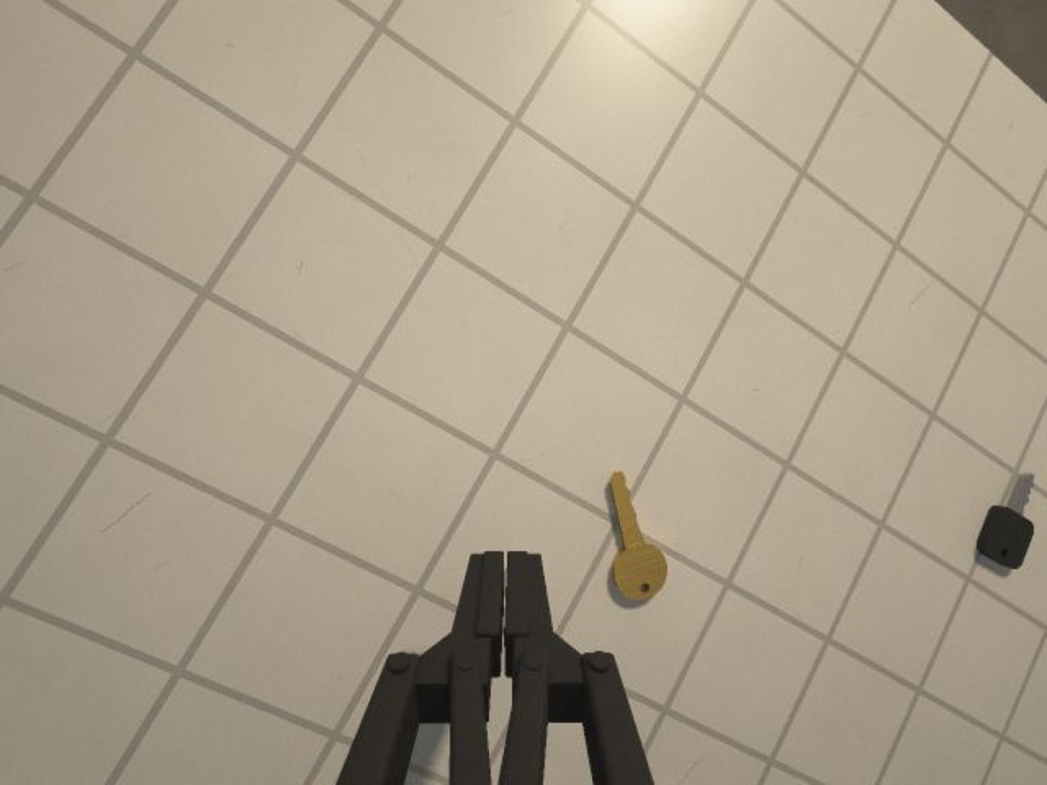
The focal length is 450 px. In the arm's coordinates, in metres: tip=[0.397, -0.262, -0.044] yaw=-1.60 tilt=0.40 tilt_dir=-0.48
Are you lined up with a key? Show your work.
Key: pixel (635, 550)
Spot straight below the gripper: (493, 538)
Offset right in the image ≈ 0.056 m
Offset up in the image ≈ -0.007 m
Image right, in the arm's axes = (cos(yaw), sin(yaw)) = (cos(-1.60), sin(-1.60)) = (-0.029, -1.000)
Image up, in the arm's axes = (-sin(yaw), cos(yaw)) = (1.000, -0.029)
Move = offset right * image right + offset up * image up = 0.056 * (-0.029, -1.000) + (-0.007) * (1.000, -0.029) = (-0.009, -0.056) m
Target = tip + move = (0.397, -0.262) + (-0.009, -0.056) = (0.388, -0.318) m
Distance to move = sqrt((-0.009)^2 + (-0.056)^2) = 0.057 m
Lined up (within 0.02 m)? 0.057 >= 0.02, so no
